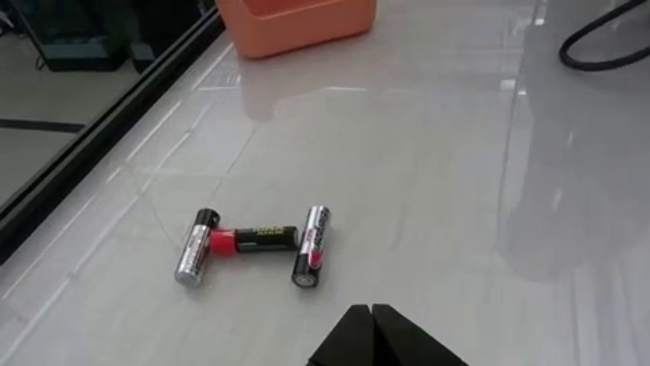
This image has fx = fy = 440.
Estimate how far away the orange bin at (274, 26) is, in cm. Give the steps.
Real size: about 13.0 cm
Opposite edges: (226, 29), (369, 29)
Size in the image = 369 - 226 = 143 px
Depth = focal length * real size / size in the image = 440 * 13.0 / 143 = 40.0 cm
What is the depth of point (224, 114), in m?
0.355
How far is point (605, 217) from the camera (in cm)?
23.2
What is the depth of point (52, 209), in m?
0.303
